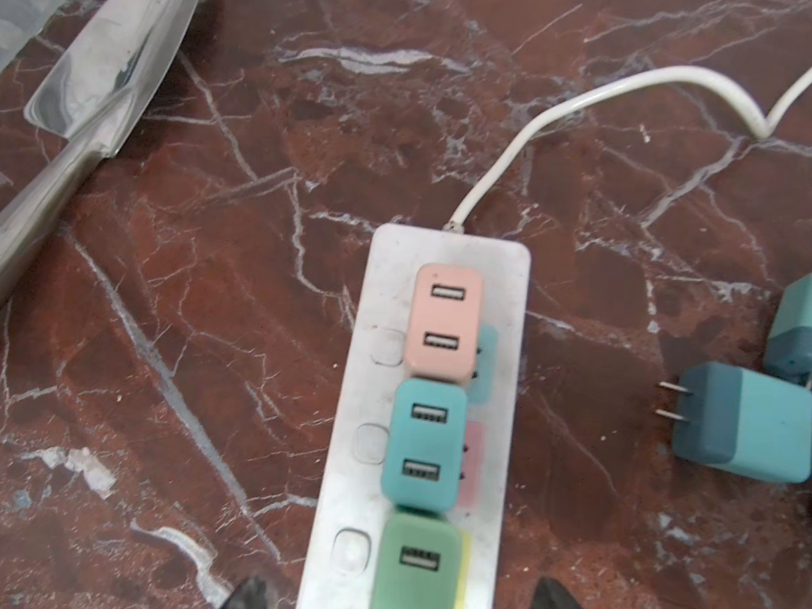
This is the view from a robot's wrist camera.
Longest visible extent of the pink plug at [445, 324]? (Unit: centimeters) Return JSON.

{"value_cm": 4.2}

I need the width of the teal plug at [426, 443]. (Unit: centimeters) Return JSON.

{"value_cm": 2.6}

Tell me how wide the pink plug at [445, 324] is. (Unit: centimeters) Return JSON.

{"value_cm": 2.6}

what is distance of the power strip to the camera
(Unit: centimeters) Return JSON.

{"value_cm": 19.5}

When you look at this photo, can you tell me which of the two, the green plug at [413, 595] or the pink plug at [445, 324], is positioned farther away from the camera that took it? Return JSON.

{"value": "pink plug"}

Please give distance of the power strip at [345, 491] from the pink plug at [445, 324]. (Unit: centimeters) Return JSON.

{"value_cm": 8.3}

